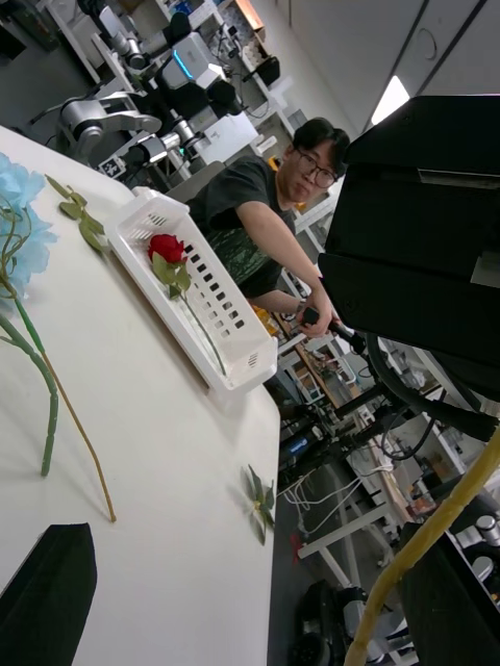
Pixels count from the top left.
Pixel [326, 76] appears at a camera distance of 17.7 ft.
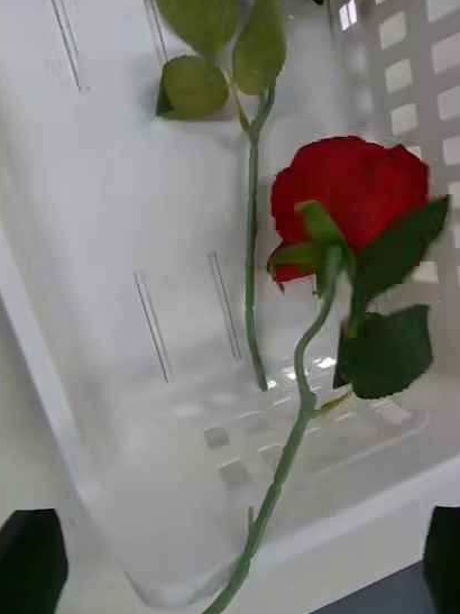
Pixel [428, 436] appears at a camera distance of 0.8 ft.
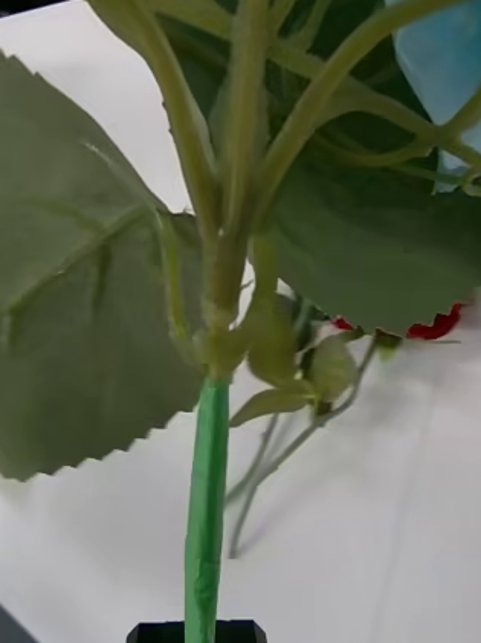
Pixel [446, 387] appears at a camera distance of 1.3 ft.
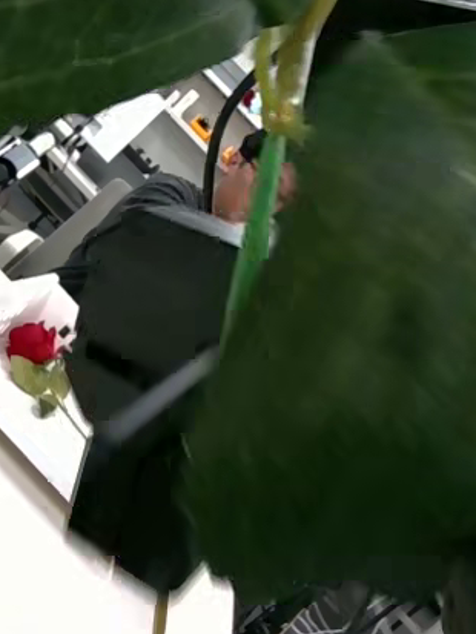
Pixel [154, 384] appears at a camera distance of 0.5 ft.
